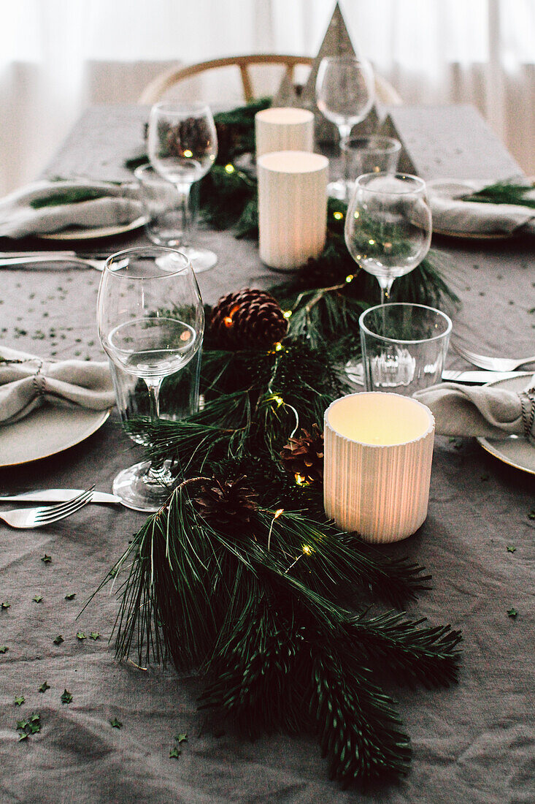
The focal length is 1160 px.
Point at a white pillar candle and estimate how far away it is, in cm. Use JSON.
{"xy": [378, 464], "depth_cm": 79.5}
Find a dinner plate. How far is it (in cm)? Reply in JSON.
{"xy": [95, 232], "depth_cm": 136.8}
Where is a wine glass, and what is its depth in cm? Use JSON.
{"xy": [149, 343], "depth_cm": 88.0}
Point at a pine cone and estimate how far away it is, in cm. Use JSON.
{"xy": [247, 320], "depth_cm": 102.8}
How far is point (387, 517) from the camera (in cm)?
82.2
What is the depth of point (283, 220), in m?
1.25
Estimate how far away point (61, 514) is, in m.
0.87
